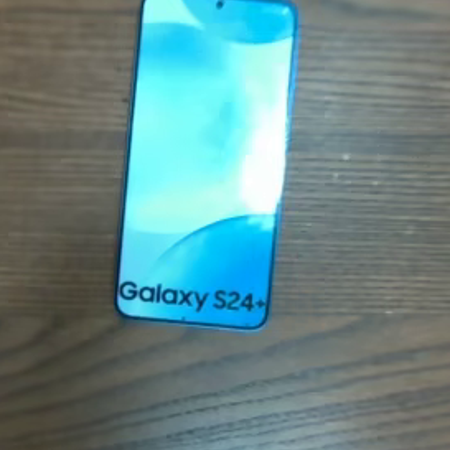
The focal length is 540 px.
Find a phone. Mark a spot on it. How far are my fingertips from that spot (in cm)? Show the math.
Where the fingertips would meet: at (215, 404), depth ≈ 9.5 cm
Phone: at (216, 38), depth ≈ 25.2 cm
Forward = object depth - fingertip depth = 25.2 - 9.5 = 15.7 cm
Right of the fingertips ≈ -0.1 cm
Down from the fingertips ≈ -11.7 cm
Distance = √(forward² + right² + down²) = √(15.7² + (-0.1)² + (-11.7)²) = 19.6 cm
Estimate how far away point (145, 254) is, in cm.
25.7
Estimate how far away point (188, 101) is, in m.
0.253
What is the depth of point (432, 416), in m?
0.271
